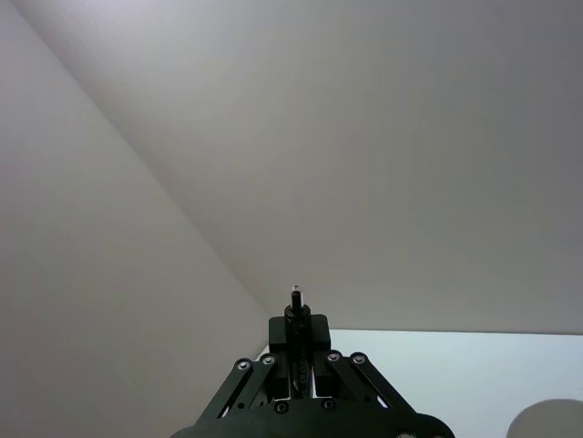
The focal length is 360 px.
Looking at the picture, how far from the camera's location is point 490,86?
0.36m

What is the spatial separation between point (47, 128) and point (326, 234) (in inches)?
24.21

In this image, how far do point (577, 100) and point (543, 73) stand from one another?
1.56 inches

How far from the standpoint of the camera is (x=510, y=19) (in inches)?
12.48

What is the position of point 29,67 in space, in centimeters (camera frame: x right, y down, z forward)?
(-53.6, -31.2, 73.3)

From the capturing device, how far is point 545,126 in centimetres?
35.3

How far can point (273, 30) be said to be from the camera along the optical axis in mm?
441

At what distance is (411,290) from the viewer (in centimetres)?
59.3

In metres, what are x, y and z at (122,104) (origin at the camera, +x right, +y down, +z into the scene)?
(-0.342, -0.235, 0.731)

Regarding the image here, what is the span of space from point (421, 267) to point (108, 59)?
671mm

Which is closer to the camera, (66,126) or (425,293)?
(425,293)

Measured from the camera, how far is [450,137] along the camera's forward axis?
40.9 centimetres

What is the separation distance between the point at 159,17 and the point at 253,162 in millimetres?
258

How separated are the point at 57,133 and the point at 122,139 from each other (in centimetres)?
12.9

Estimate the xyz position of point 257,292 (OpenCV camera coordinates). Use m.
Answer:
(-0.081, 0.184, 0.904)

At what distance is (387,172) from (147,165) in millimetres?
593

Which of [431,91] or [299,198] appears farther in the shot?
[299,198]

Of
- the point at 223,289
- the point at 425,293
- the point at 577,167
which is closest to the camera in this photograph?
the point at 577,167

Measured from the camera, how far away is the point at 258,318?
96.0 cm

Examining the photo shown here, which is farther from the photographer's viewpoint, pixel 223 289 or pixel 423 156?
pixel 223 289

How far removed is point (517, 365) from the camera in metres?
0.48

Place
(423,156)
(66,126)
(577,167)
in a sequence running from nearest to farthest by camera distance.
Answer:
(577,167)
(423,156)
(66,126)

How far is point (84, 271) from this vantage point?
0.73 metres
